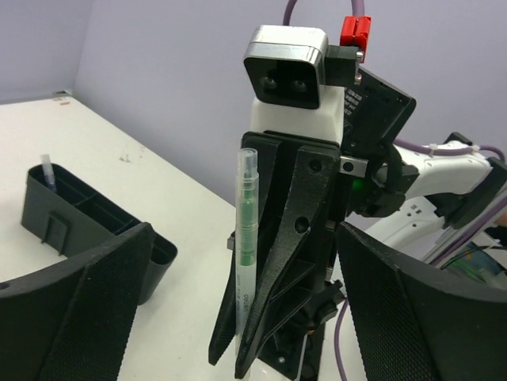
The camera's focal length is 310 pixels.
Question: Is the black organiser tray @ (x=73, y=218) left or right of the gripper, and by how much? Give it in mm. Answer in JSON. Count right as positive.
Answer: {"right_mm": -249}

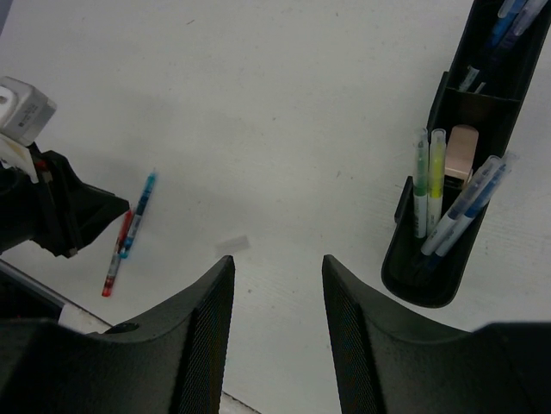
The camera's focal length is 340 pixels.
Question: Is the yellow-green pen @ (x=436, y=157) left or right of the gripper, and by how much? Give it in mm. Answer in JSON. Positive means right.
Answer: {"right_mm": 99}

